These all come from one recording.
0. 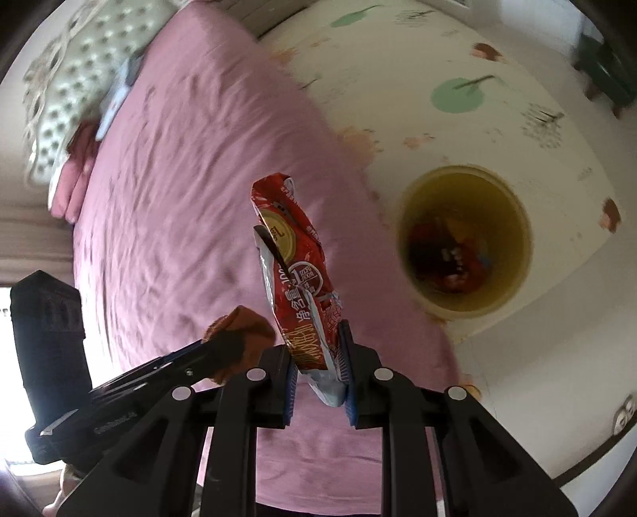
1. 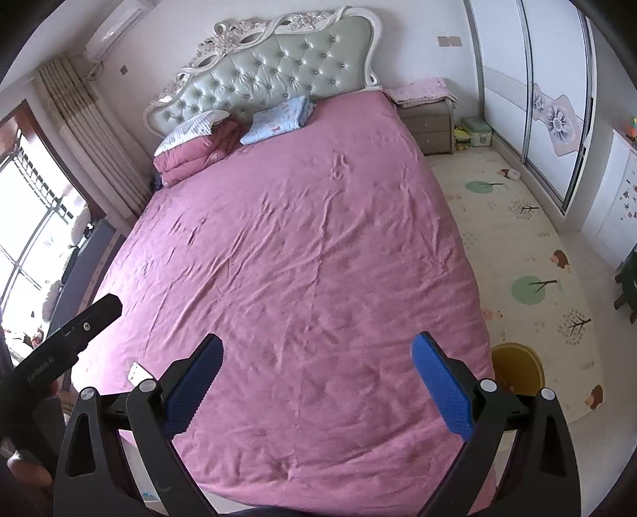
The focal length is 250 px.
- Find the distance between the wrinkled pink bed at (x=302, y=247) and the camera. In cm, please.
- 70.1 cm.
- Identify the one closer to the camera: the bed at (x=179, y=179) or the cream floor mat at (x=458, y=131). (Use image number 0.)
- The bed.
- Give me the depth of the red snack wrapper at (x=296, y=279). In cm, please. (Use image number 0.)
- 8.7 cm.
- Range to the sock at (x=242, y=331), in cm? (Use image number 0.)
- 13.9 cm.
